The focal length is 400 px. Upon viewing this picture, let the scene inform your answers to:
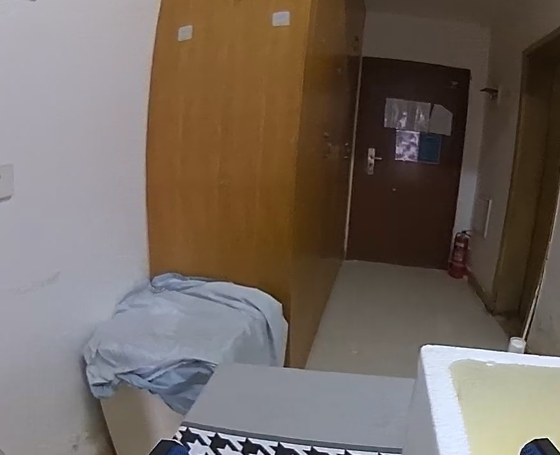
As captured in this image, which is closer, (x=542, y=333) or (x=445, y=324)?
(x=542, y=333)

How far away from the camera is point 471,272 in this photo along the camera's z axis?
3.28 metres

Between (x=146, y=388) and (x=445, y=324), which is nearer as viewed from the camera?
(x=146, y=388)

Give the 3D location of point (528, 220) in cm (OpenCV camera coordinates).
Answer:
(172.3, -13.3, 242.0)

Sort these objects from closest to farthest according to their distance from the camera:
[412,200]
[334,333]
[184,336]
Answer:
[184,336] < [334,333] < [412,200]

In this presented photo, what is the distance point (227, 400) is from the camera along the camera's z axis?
1.491ft

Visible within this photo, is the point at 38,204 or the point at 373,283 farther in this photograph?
the point at 373,283

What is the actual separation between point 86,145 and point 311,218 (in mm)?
1026

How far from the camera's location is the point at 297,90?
1.31m

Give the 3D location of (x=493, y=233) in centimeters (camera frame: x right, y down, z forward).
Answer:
(164.2, -1.8, 278.2)

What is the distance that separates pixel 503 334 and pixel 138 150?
93.61 inches

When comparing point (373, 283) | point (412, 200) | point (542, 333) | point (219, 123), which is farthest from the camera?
point (412, 200)

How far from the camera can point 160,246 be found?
153.1 cm

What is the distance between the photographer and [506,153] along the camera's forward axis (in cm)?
261.6

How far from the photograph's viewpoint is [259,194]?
4.602 feet

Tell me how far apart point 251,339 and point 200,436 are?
83.4 centimetres

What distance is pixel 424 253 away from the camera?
3.73m

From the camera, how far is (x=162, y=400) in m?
1.02

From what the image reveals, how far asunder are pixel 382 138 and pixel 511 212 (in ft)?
5.05

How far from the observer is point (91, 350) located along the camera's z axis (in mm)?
1083

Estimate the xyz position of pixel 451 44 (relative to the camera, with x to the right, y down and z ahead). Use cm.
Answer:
(153.5, -189.1, 335.9)

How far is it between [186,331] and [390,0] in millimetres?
3362

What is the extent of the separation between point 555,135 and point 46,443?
281.3cm
